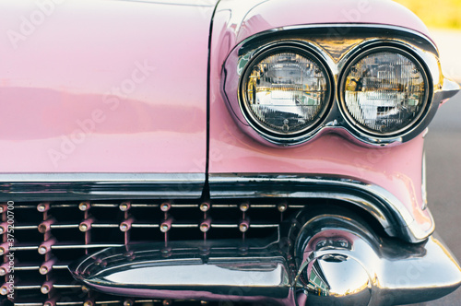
In this picture, how far from the camera is the chrome headlight bezel at (336, 70)? Answer in a sentence. Relative to the camera, the chrome headlight bezel at (336, 70) sits at a depth of 1.074 meters.
Guess how far the chrome trim at (325, 190) is from the lens. Answer in a sentence. In camera coordinates, the chrome trim at (325, 190) has a depth of 1.147 meters.
Depth estimate for the headlight lens at (285, 91), please. Answer in a sentence. Looking through the camera, the headlight lens at (285, 91) is about 1.080 meters away.
Camera distance of the dual headlight? Answer in a sentence. Judging by eye, the dual headlight is 1.084 meters from the camera.
Please tell me the depth of pixel (409, 26) as seen from the camera. Answer in a sentence. In this image, the depth of pixel (409, 26) is roughly 1.083 meters.
Say the depth of pixel (14, 180). Answer in a sentence. Looking through the camera, pixel (14, 180) is about 1.103 meters away.
